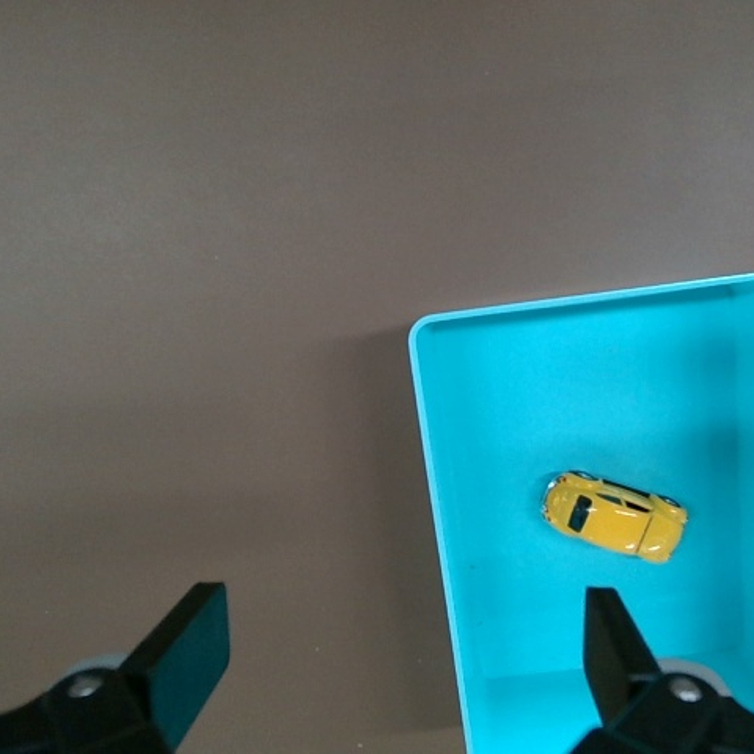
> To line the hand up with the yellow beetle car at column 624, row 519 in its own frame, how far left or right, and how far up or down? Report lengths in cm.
13 right, then 7 down
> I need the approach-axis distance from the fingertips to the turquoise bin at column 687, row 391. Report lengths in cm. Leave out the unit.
29
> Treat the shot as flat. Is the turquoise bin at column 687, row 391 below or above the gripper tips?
above
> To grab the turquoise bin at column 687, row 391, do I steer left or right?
right
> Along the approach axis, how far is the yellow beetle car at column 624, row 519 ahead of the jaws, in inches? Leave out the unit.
10
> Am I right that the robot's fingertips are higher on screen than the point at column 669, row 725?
yes
